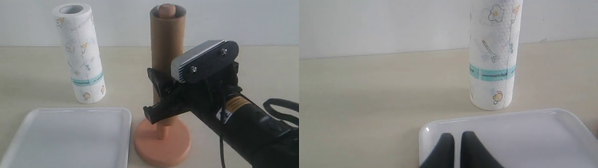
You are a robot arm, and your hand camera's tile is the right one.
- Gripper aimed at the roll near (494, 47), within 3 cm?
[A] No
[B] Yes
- A
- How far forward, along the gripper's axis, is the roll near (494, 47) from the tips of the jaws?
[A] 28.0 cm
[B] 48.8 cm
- A
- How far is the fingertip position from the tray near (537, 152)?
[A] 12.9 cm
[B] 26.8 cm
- B
